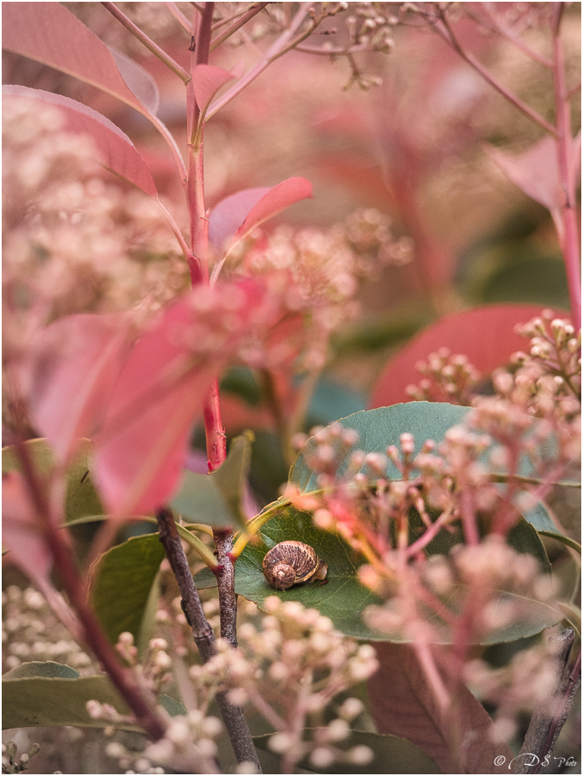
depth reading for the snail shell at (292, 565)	26.5 cm
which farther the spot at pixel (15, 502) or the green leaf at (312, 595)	The green leaf at (312, 595)
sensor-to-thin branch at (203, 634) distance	25.3 cm
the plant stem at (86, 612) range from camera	19.7 cm
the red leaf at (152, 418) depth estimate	19.6 cm
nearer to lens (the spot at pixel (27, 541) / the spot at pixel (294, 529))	The spot at pixel (27, 541)
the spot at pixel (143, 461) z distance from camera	19.6 cm
